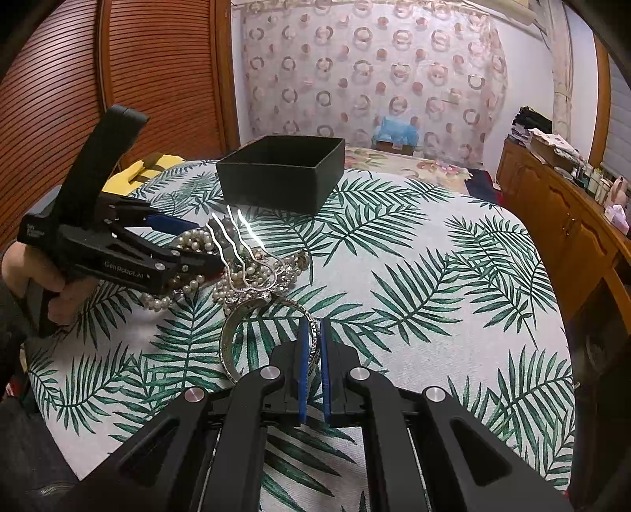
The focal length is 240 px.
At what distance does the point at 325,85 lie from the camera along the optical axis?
5.412ft

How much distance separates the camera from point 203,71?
0.884 meters

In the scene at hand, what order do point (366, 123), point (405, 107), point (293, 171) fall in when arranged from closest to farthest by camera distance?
point (293, 171) < point (405, 107) < point (366, 123)

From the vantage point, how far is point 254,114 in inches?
77.80

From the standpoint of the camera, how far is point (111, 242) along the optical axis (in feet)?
0.357

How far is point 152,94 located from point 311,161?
38.48 inches

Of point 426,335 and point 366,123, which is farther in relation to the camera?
point 366,123

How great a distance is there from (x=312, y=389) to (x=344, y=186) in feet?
0.859

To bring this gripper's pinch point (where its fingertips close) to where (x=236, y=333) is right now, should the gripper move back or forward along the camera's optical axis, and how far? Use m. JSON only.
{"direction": "forward", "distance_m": 0.032}

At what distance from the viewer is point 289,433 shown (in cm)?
11.2

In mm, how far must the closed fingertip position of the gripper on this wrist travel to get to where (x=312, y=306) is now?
48

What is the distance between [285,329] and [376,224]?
15.0 cm

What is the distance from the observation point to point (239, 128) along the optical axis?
2045mm

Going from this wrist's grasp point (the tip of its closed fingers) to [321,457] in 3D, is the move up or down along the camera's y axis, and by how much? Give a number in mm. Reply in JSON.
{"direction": "down", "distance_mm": 66}

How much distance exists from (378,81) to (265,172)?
198.6 cm

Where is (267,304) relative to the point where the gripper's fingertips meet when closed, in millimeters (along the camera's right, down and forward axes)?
(-36, -7, 49)

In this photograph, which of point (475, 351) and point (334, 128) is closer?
point (475, 351)

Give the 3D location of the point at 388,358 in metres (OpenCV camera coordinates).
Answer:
(0.048, 0.060, 0.143)

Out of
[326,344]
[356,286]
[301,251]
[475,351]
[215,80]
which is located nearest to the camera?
[326,344]

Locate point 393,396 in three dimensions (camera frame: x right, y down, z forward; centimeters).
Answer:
(2.3, 3.8, 6.1)

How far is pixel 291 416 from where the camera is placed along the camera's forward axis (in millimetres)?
60

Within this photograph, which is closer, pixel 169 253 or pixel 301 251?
pixel 169 253

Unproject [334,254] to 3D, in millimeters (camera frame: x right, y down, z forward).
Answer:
(18, -10, 216)

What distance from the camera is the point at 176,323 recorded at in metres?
0.165

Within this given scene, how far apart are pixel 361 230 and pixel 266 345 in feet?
0.486

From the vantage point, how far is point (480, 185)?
3.272 ft

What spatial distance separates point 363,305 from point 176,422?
0.147 meters
